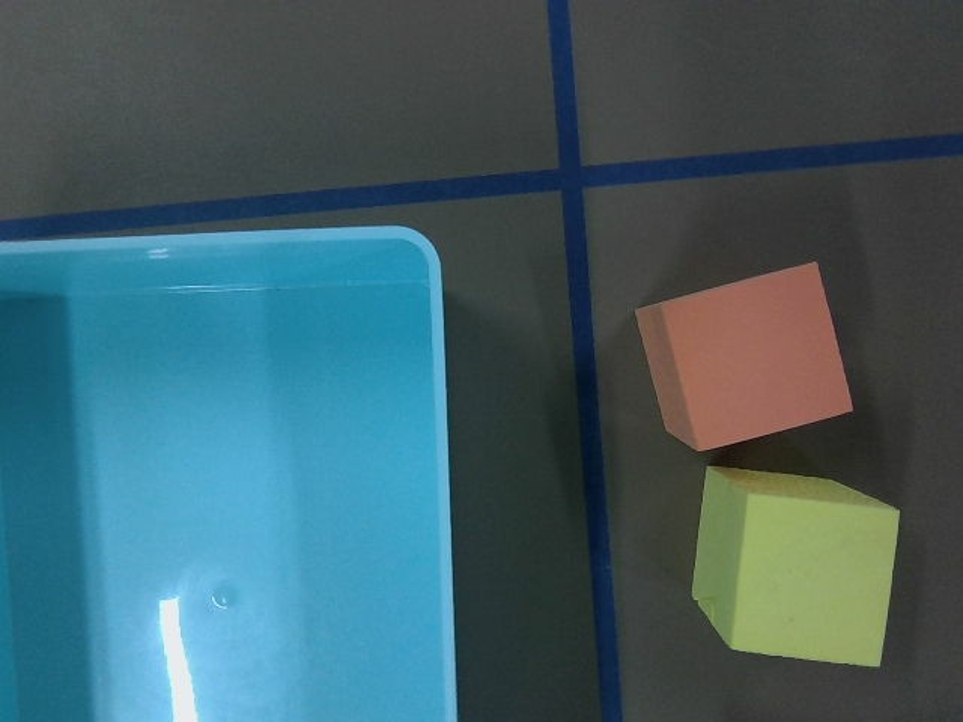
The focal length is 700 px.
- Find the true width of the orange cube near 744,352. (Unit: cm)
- roughly 7.5 cm
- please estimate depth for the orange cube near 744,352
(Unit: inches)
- roughly 10.7 in
